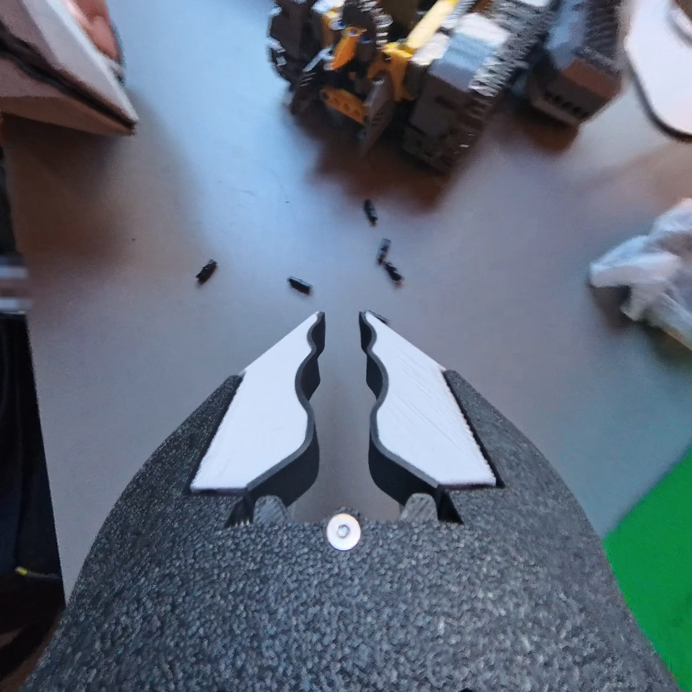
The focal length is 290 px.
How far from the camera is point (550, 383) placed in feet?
0.603

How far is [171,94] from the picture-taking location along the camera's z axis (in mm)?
227

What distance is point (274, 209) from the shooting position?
0.679 feet

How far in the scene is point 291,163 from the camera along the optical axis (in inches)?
8.49

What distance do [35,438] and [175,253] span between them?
0.204 metres

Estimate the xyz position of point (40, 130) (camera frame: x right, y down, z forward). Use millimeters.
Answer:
(-229, -161, 217)

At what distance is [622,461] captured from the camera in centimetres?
17.4

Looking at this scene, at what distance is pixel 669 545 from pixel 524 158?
0.819 ft

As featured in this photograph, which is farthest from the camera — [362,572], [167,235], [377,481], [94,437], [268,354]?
[167,235]

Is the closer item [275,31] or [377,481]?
[377,481]

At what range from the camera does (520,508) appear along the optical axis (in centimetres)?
5.9

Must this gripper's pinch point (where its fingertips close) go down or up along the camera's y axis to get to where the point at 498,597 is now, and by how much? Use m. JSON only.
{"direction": "down", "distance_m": 0.052}

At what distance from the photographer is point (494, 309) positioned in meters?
0.194

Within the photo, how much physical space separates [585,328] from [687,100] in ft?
0.709

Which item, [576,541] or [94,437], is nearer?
[576,541]

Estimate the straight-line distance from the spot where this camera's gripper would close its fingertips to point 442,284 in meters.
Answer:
0.084

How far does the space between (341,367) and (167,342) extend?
0.112 m

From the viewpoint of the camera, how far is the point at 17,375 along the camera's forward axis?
0.785ft

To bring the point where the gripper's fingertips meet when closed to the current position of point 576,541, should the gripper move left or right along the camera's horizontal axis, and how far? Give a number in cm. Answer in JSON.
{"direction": "right", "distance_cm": 4.3}

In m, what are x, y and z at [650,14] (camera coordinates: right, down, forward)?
(0.259, -0.283, 0.248)

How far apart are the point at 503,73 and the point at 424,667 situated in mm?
259

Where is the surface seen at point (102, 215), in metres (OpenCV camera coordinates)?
(-0.170, -0.091, 0.203)

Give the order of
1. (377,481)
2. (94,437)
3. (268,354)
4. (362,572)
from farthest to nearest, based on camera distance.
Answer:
(94,437), (268,354), (377,481), (362,572)

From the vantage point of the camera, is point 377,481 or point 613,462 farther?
point 613,462

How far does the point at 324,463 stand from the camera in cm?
17.1

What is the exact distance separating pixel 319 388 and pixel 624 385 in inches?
7.59

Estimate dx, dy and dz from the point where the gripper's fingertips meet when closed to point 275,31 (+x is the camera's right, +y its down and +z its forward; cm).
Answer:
(-4.4, -18.5, 3.1)
